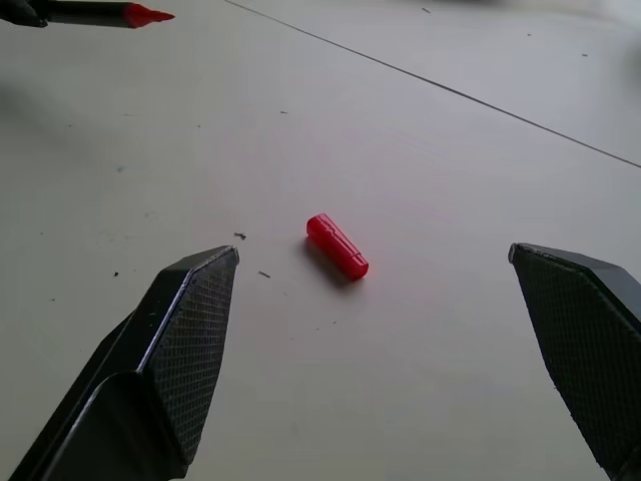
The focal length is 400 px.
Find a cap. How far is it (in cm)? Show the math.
Pixel: (337, 247)
Edge pixels: (309, 219), (364, 274)
Apparent size = sqrt((364 - 309)^2 + (274 - 219)^2) = 78 px
Physical size ≈ 3.5 cm
Distance from the camera = focal length * physical size / apparent size = 400 * 3.5 / 78 = 17.9 cm
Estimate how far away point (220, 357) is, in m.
0.088
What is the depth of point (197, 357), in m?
0.073
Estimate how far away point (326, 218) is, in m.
0.175
